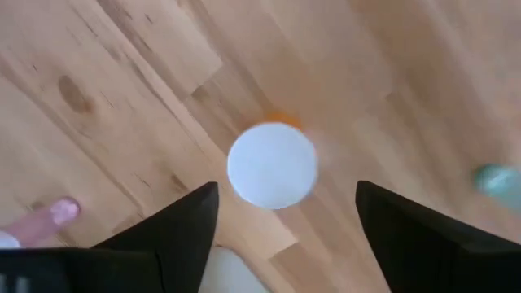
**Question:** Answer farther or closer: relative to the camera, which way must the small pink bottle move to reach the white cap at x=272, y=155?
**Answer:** closer

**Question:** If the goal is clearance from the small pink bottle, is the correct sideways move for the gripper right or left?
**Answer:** right

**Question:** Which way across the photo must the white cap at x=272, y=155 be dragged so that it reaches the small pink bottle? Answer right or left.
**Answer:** left

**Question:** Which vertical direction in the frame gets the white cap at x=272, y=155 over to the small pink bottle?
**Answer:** down

